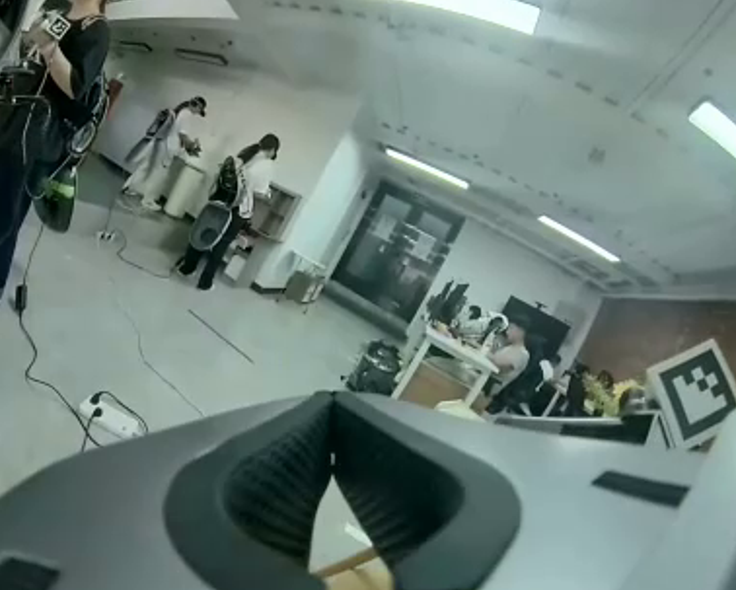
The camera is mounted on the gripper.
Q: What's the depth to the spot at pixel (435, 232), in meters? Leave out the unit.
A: 4.806
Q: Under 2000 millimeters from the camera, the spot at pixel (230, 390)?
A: Yes
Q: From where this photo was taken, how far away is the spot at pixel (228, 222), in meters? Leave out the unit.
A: 2.348
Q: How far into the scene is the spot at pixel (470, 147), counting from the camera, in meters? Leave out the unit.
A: 3.291
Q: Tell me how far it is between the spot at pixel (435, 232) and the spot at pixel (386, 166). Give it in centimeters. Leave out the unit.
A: 142.4
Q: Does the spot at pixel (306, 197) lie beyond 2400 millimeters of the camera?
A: Yes
